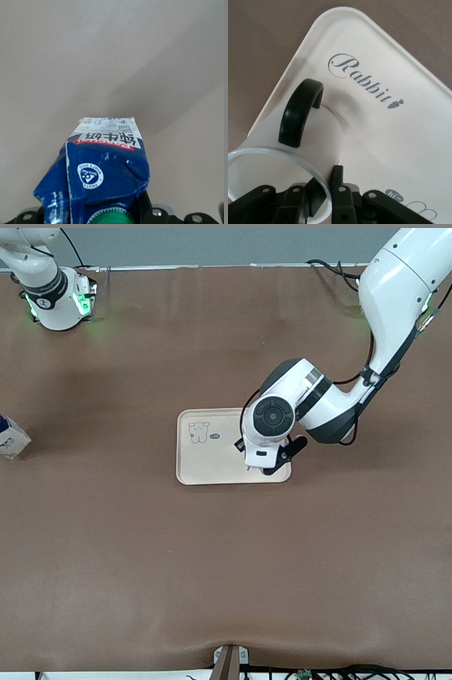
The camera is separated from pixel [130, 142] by 18.6 centimetres.
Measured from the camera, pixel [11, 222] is 11.4 centimetres away.
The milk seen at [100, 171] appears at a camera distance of 14.0 centimetres.
